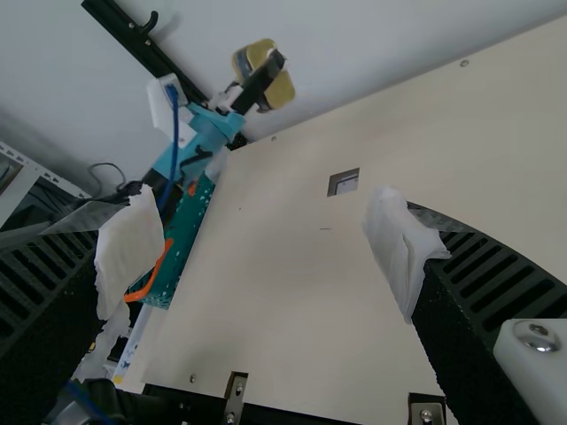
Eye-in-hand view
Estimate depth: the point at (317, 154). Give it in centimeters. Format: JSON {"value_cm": 72.4}
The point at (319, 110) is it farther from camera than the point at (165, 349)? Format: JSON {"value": true}
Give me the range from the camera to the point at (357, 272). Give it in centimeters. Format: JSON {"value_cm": 51.3}
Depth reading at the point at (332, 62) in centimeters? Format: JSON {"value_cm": 73.6}
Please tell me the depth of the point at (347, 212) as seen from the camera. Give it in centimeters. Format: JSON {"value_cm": 58.9}
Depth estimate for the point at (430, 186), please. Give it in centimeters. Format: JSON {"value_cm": 51.9}
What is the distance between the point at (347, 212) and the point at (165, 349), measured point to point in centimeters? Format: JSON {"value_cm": 44.0}
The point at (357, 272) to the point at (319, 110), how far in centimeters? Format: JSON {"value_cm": 47.2}
